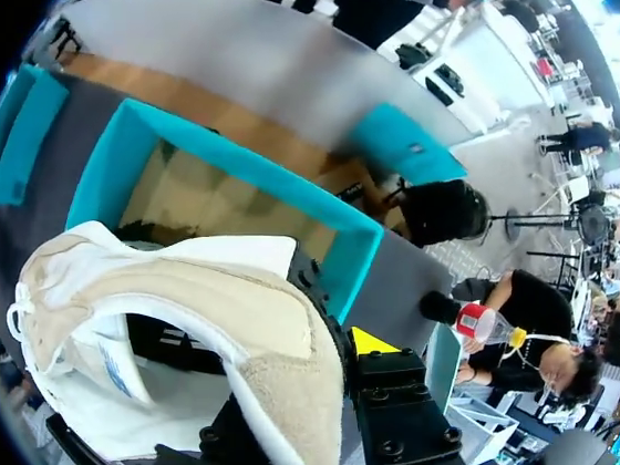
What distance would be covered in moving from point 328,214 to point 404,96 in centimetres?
51.8

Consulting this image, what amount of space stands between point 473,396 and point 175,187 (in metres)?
2.37

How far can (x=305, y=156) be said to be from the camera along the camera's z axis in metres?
1.09

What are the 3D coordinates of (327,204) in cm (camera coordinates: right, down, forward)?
(2.1, -3.5, 28.3)

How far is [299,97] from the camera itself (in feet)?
2.58

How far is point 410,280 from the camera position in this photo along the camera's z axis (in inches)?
17.03

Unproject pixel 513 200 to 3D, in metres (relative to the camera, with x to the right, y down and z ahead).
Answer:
(2.035, -0.356, 1.680)

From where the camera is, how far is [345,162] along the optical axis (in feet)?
3.74

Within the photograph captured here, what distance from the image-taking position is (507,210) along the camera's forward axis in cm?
165.5

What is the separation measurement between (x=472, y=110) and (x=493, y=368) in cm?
111.0

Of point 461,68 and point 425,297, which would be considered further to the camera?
point 461,68

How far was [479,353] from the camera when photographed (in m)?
0.74

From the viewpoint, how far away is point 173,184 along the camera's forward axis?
0.33 metres

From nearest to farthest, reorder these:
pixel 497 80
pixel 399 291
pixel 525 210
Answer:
1. pixel 399 291
2. pixel 497 80
3. pixel 525 210

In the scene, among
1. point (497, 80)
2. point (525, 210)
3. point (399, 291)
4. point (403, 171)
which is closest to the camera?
point (399, 291)

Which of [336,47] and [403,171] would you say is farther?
[403,171]

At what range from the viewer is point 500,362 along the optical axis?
0.62 metres

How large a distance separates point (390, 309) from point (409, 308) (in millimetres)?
49

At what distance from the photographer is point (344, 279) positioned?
0.29m

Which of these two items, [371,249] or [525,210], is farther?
[525,210]

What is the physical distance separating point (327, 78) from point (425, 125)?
1.155 feet

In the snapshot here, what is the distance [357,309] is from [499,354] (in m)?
0.84

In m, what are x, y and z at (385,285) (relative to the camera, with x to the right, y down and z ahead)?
(0.144, 0.100, 0.420)
